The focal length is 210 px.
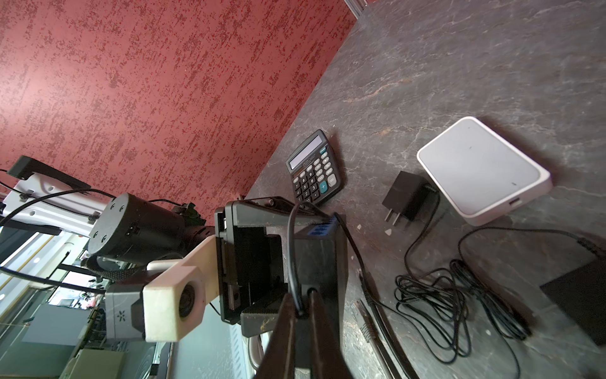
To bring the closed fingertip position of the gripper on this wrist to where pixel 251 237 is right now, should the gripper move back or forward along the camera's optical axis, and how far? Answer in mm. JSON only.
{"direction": "forward", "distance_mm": 113}

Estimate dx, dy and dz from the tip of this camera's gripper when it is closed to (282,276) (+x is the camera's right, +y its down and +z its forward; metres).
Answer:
(-0.018, 0.046, 0.143)

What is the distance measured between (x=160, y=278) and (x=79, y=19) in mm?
705

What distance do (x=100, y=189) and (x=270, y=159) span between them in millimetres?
513

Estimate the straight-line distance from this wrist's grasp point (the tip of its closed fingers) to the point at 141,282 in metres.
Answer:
0.098

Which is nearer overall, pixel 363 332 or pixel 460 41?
pixel 363 332

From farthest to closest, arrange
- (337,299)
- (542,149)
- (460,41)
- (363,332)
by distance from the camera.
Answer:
(460,41) > (363,332) > (542,149) > (337,299)

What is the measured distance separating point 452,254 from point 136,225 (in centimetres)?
31.3

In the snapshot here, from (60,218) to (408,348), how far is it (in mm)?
472

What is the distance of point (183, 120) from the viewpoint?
25.56 inches

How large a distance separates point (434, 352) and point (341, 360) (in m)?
0.204

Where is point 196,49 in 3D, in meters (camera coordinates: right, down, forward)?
(-0.288, -0.353, 0.599)

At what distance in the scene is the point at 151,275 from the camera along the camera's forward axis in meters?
0.139

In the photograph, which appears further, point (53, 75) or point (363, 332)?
point (53, 75)

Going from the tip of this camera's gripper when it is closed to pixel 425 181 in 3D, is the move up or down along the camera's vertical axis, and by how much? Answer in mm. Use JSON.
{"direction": "up", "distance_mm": 53}

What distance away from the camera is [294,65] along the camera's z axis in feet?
2.322

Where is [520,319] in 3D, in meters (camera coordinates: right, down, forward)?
(0.168, 0.096, 0.162)

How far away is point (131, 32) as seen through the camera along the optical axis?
1.769 feet

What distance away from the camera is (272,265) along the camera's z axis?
0.755 feet

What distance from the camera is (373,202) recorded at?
32.2cm

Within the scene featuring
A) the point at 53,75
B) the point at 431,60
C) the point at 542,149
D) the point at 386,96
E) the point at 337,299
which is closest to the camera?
the point at 337,299

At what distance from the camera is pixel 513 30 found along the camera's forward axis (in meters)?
0.271

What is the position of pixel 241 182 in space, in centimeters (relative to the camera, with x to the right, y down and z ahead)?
(-21.2, -0.6, 78.3)

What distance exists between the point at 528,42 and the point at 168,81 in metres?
0.737

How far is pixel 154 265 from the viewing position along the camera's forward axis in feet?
0.498

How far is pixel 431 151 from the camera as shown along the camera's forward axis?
26.1cm

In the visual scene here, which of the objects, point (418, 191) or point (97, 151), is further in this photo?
point (97, 151)
